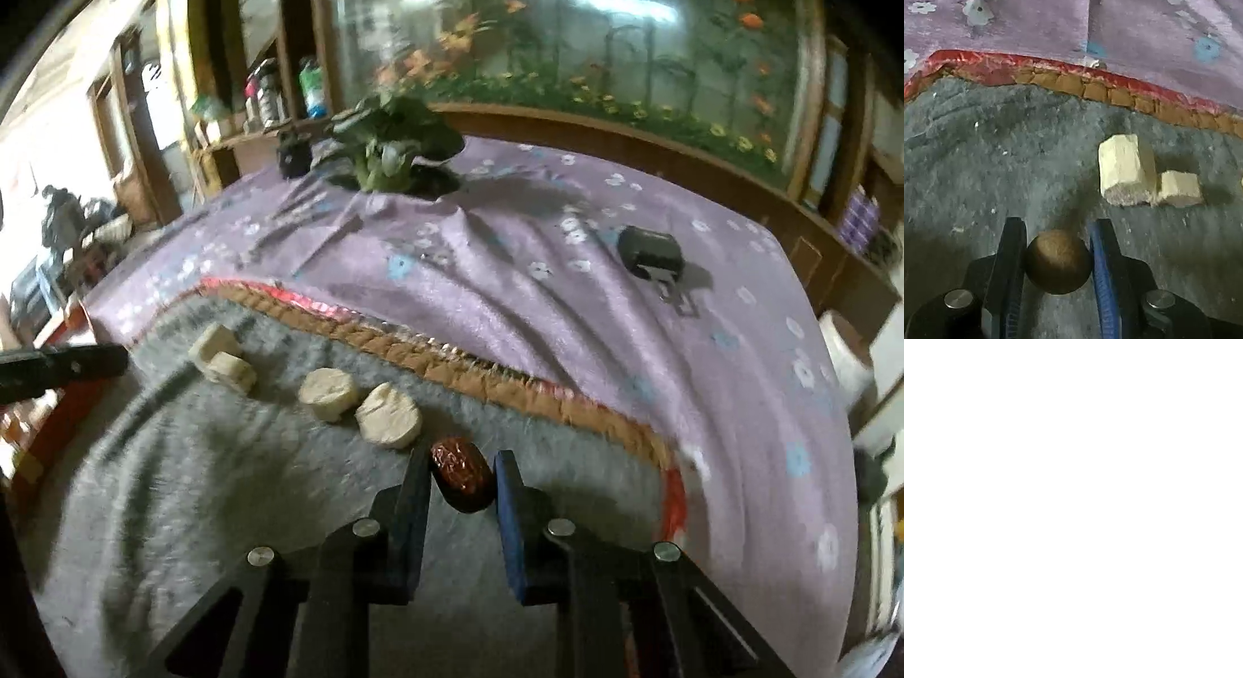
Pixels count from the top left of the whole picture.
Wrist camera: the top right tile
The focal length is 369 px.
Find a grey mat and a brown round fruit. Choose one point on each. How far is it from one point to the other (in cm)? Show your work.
Grey mat: pixel (953, 184), depth ≈ 17.6 cm
Brown round fruit: pixel (1057, 262), depth ≈ 11.0 cm
Difference across the image ≈ 5.4 cm
Depth difference = 17.6 − 11.0 = 6.6 cm
Straight-line distance = √(difference across the image² + depth difference²) = √(5.4² + 6.6²) = 8.5 cm
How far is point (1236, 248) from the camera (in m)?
0.18
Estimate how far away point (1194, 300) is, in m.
0.17
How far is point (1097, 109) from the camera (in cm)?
20.6
